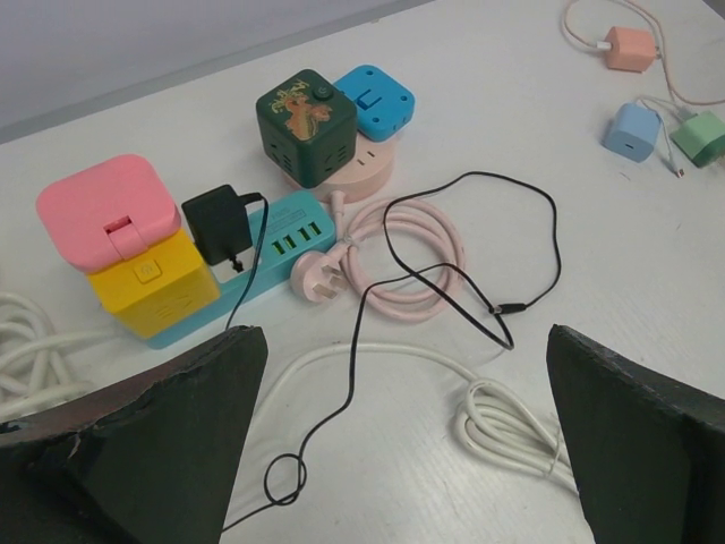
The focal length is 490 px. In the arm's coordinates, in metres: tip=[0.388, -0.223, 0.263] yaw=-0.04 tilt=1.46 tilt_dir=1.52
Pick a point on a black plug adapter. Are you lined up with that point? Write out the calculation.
Black plug adapter: pixel (215, 214)
Going straight down, the gripper lands at: (364, 482)
Gap right in the picture ≈ -0.106 m
Gap up in the picture ≈ 0.134 m
Picture right, in the arm's axes = (cos(yaw), sin(yaw)) = (cos(-0.04), sin(-0.04)) = (0.999, -0.040)
Picture up, in the arm's axes = (-sin(yaw), cos(yaw)) = (0.040, 0.999)
Move = gap right · picture right + gap up · picture up = -0.106 · (0.999, -0.040) + 0.134 · (0.040, 0.999) = (-0.101, 0.138) m
New position = tip + move = (0.388, -0.223) + (-0.101, 0.138) = (0.287, -0.085) m
Length of the move = √((-0.101)² + 0.138²) = 0.171 m
Lined up (within 0.02 m)? 0.171 ≥ 0.02, so no
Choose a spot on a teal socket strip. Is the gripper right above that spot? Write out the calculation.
Teal socket strip: pixel (299, 232)
Going straight down, the gripper lands at: (364, 482)
Gap right in the picture ≈ -0.061 m
Gap up in the picture ≈ 0.163 m
Picture right, in the arm's axes = (cos(yaw), sin(yaw)) = (cos(-0.04), sin(-0.04)) = (0.999, -0.040)
Picture up, in the arm's axes = (-sin(yaw), cos(yaw)) = (0.040, 0.999)
Move = gap right · picture right + gap up · picture up = -0.061 · (0.999, -0.040) + 0.163 · (0.040, 0.999) = (-0.054, 0.165) m
New position = tip + move = (0.388, -0.223) + (-0.054, 0.165) = (0.334, -0.058) m
Length of the move = √((-0.054)² + 0.165²) = 0.174 m
Lined up (within 0.02 m)? 0.174 ≥ 0.02, so no
